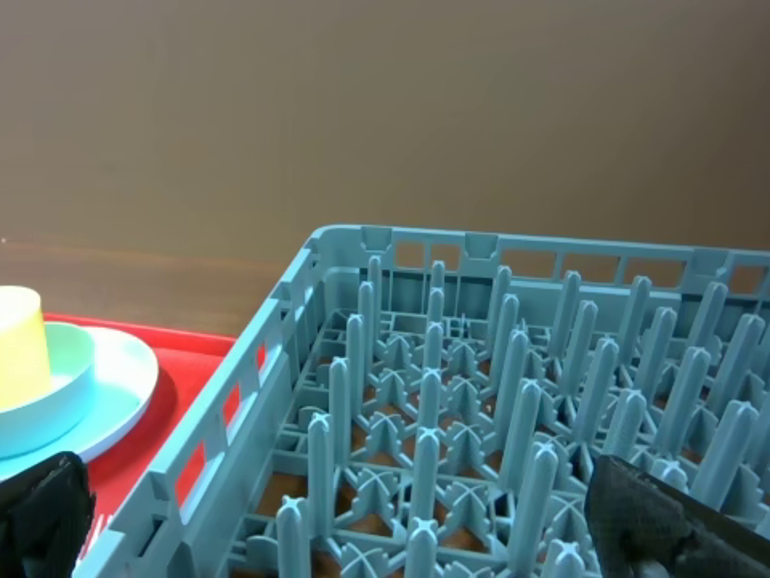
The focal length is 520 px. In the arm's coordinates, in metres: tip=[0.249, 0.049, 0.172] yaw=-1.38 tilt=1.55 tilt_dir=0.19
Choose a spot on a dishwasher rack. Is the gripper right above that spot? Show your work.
Dishwasher rack: at (308, 275)
Going straight down, the gripper lands: below the picture
Error right in the picture: about -0.025 m
Error up in the picture: about 0.319 m
Picture right, in the arm's axes = (cos(yaw), sin(yaw)) = (cos(-1.38), sin(-1.38)) = (0.190, -0.982)
Picture up, in the arm's axes = (-sin(yaw), cos(yaw)) = (0.982, 0.190)
Move = error right * picture right + error up * picture up = -0.025 * (0.190, -0.982) + 0.319 * (0.982, 0.190) = (0.309, 0.085) m
Target = tip + move = (0.249, 0.049) + (0.309, 0.085) = (0.558, 0.134) m
Length of the move = sqrt(0.309^2 + 0.085^2) = 0.320 m
Lined up (within 0.02 m)? 0.320 >= 0.02, so no
